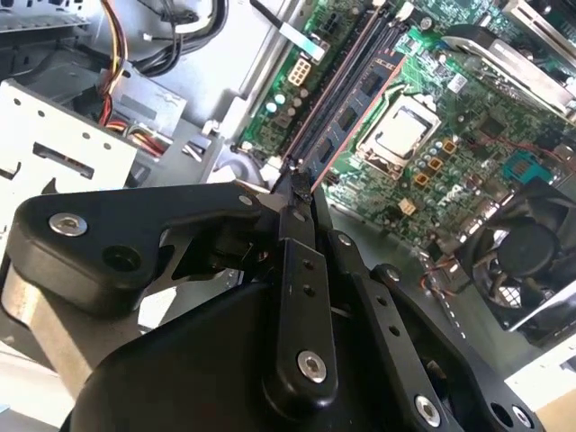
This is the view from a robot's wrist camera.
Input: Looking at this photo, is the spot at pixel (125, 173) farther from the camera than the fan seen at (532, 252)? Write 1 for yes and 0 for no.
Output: 0
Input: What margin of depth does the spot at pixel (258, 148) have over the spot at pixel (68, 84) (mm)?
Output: 78 mm
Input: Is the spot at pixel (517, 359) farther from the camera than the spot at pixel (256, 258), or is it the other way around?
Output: the spot at pixel (517, 359)
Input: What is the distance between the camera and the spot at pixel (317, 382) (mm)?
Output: 61 mm
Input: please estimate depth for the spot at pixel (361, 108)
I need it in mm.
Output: 146 mm
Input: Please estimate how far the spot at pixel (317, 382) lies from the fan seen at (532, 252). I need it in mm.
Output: 264 mm
